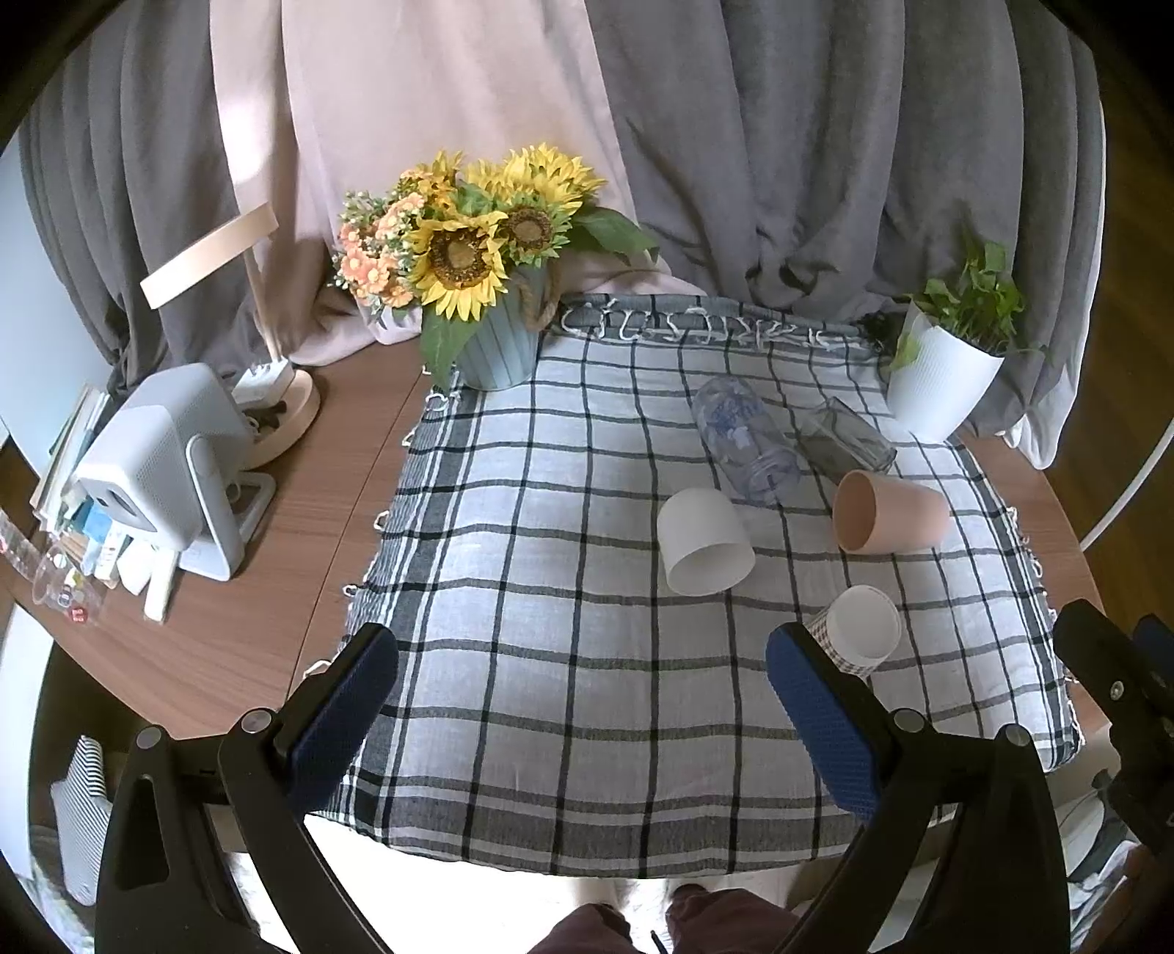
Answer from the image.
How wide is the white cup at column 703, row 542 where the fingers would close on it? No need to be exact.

7cm wide.

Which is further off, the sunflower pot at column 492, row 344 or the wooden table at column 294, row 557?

The sunflower pot sits farther back.

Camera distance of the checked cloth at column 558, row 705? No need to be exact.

About 30cm from the camera.

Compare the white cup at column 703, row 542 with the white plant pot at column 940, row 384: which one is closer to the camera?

Closer: the white cup

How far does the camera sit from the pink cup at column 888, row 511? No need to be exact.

Somewhere near 31cm.

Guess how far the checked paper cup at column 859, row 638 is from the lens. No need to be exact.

It's roughly 22cm from the lens.

